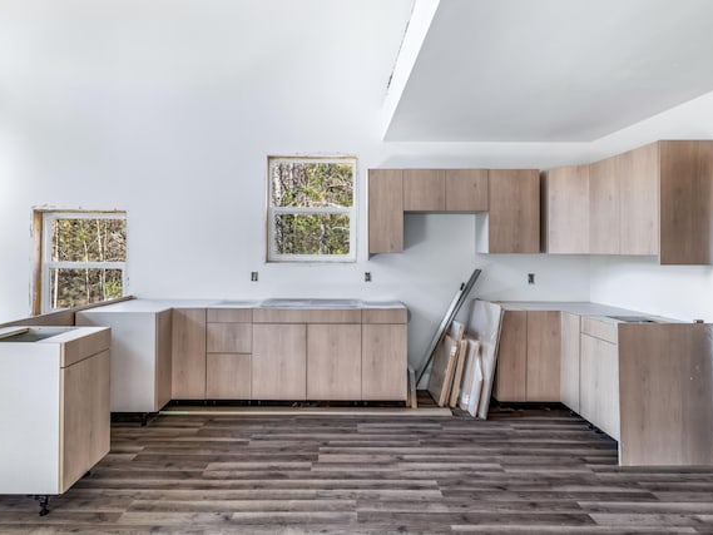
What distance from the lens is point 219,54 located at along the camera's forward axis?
161 inches

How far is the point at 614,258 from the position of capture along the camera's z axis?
390 centimetres

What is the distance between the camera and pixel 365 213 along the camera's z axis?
4244 millimetres

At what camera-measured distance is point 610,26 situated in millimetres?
2067

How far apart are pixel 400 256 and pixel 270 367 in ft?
5.31

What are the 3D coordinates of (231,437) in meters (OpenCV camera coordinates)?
(-0.93, 1.26, 3.16)

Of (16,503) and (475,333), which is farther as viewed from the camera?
(475,333)

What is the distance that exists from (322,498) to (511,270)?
286cm

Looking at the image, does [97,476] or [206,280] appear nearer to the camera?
[97,476]

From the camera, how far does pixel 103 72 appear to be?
412 centimetres

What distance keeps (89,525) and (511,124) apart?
3.96 m

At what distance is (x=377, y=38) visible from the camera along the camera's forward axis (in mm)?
4023

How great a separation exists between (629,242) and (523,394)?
1.52 m

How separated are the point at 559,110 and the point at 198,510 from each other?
11.8 feet

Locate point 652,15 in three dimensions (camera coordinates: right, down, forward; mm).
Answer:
(1350, -1151, 1985)

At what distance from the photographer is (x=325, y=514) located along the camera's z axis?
2.23m

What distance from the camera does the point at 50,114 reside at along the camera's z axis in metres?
4.15

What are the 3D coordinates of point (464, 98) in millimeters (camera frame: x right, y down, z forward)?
(760, -1195, 3046)

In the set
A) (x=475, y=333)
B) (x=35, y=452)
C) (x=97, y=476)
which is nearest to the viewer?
(x=35, y=452)

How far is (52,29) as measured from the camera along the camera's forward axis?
4.09m

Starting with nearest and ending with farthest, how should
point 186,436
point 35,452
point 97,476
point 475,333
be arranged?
point 35,452, point 97,476, point 186,436, point 475,333

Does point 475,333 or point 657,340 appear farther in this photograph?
point 475,333

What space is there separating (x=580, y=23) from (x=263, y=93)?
292 centimetres
